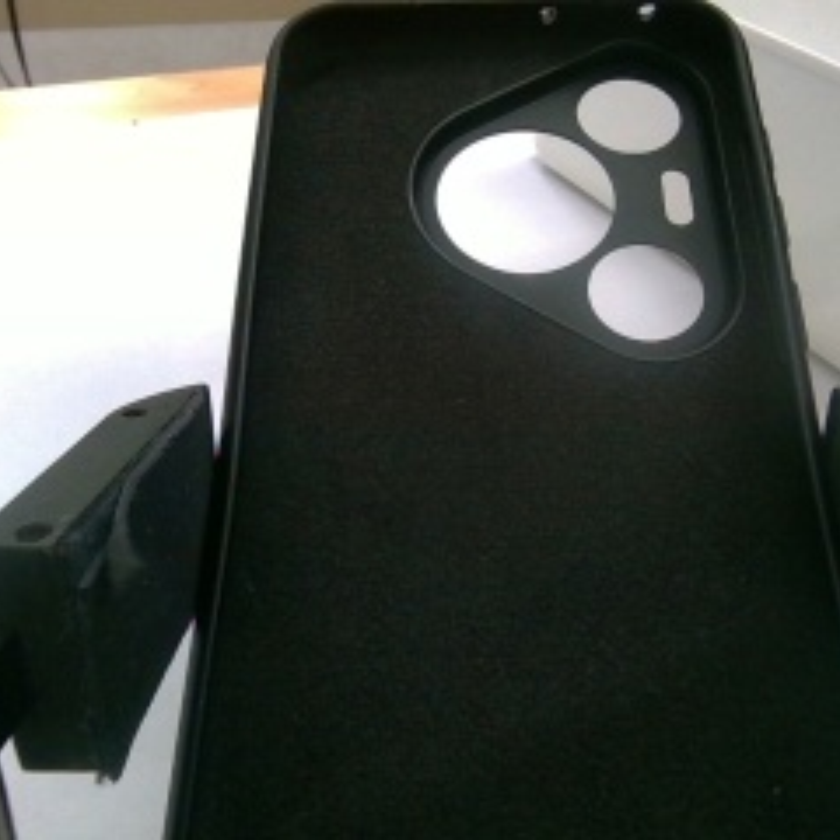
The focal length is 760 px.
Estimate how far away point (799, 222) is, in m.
0.270
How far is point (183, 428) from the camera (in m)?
0.083
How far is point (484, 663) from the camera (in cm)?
8.2
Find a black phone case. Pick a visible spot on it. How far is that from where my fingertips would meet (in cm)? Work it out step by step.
Where the fingertips would meet: pixel (505, 434), depth ≈ 11.2 cm
Black phone case: pixel (526, 645), depth ≈ 8.3 cm
Ahead = object depth - fingertip depth = 8.3 - 11.2 = -2.9 cm
Right of the fingertips ≈ 0.0 cm
Down from the fingertips ≈ 2.3 cm
Total distance = √(ahead² + right² + down²) = √((-2.9)² + 0.0² + 2.3²) = 3.7 cm
